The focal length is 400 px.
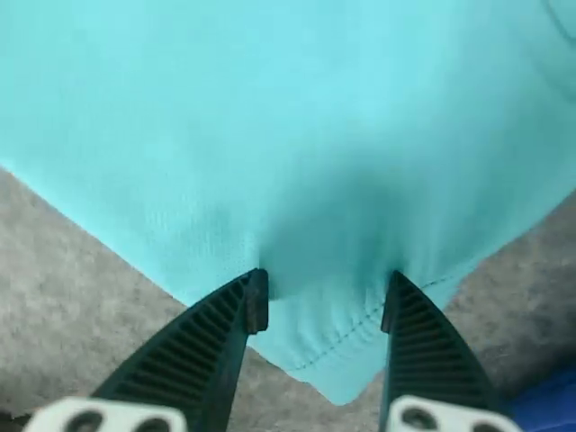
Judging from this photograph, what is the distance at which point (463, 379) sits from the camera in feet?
0.279

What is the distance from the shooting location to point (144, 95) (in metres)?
0.118

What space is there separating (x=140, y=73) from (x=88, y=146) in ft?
0.095

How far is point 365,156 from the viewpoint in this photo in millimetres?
123

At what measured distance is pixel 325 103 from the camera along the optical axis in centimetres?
11.7

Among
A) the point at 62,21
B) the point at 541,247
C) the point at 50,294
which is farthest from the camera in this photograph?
the point at 50,294

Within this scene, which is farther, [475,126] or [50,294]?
[50,294]

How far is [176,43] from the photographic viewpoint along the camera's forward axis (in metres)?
0.116

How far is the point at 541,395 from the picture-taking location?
15.8 centimetres

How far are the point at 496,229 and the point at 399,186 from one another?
0.036 meters

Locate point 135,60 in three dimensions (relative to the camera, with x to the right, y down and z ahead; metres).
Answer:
(-0.046, -0.045, 0.117)

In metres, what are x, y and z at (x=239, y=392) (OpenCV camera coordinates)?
(-0.026, 0.081, 0.186)

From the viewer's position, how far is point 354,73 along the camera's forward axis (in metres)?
0.113

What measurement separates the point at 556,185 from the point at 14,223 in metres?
0.185

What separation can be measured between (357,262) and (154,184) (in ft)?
0.237

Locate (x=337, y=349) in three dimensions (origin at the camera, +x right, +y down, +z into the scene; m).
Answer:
(0.016, 0.051, 0.156)

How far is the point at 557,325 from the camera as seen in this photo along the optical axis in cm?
15.9

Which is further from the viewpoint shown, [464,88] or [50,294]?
[50,294]

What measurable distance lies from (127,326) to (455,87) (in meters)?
0.154

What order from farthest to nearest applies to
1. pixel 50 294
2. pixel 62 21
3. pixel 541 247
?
1. pixel 50 294
2. pixel 541 247
3. pixel 62 21

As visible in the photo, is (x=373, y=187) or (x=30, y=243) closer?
(x=373, y=187)

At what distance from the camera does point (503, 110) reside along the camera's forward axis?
0.115 meters

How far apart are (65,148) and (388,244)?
0.351 feet
